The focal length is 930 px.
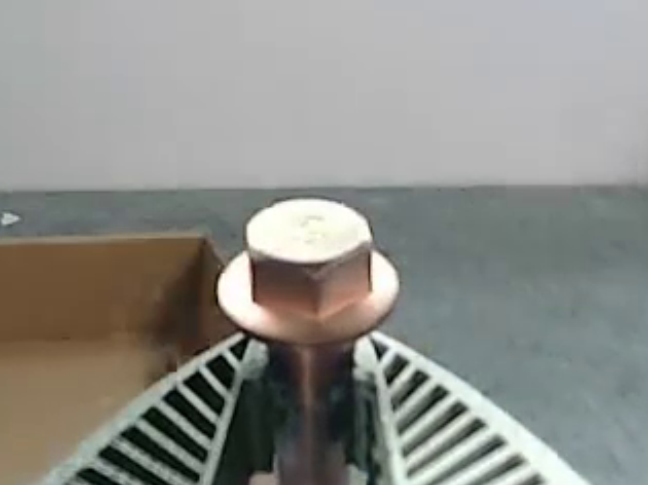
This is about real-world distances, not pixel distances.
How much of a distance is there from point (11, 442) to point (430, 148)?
329 mm

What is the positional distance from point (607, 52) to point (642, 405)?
252mm

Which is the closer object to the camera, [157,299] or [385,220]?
[157,299]

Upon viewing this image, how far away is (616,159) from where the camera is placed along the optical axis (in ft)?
2.131

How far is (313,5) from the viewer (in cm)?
50.9

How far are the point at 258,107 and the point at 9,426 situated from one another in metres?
0.242

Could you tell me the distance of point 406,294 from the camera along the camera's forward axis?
49.0 centimetres

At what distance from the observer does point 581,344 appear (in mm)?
481

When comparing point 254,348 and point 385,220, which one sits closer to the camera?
point 254,348

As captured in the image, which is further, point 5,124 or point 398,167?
point 398,167

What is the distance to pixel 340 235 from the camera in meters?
0.115

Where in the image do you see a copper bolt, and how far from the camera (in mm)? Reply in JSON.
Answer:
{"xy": [305, 274], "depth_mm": 111}

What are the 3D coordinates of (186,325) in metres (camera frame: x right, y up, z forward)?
(-0.063, -0.038, 0.428)

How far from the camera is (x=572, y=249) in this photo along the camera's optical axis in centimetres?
57.1

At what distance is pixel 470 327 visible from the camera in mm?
475

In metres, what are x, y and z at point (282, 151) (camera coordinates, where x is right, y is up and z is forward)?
(-0.025, 0.055, 0.553)

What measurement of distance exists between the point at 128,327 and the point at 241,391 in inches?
12.15

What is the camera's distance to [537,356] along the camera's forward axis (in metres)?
0.465
